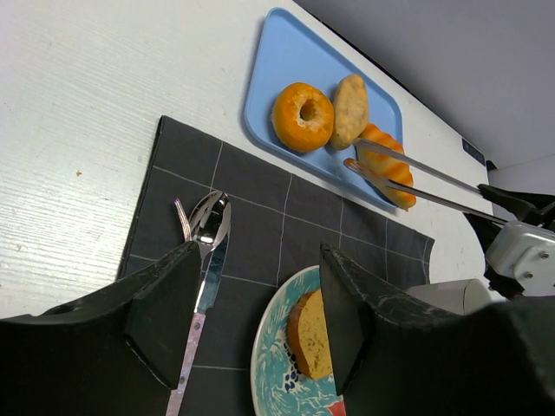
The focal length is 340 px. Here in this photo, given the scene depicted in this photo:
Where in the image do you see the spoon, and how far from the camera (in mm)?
[208, 234], 327 mm

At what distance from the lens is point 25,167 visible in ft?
0.877

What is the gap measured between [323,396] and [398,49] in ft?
1.973

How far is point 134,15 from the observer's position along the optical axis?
35.7 centimetres

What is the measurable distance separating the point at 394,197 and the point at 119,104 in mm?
396

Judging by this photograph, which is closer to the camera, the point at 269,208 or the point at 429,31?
the point at 269,208

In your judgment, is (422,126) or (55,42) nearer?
(55,42)

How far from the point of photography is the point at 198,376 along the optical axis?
30.6cm

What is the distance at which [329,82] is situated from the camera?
0.526m

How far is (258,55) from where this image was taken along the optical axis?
1.446ft

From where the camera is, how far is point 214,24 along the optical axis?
0.420 m

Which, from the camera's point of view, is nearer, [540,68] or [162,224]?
[162,224]

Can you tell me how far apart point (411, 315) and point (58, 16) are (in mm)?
387

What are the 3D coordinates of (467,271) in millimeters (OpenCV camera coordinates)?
(379, 116, 650)

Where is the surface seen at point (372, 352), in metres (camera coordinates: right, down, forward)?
(0.021, 0.029, 0.070)

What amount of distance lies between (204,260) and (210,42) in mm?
264

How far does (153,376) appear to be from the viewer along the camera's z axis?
0.092 meters

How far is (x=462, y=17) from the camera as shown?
0.552 meters
